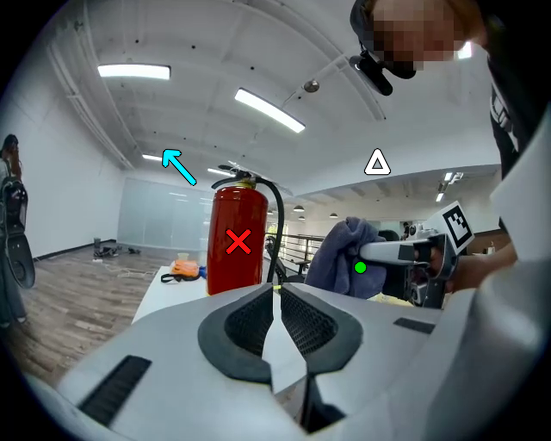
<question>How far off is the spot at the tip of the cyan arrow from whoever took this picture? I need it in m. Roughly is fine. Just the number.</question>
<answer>3.5</answer>
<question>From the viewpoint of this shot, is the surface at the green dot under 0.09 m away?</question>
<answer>No</answer>
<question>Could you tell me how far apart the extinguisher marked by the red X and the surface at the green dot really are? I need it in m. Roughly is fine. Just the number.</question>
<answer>0.2</answer>
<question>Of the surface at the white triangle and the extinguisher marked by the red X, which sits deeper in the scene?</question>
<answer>surface at the white triangle</answer>
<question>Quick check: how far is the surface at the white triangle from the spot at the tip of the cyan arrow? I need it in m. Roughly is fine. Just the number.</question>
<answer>6.2</answer>
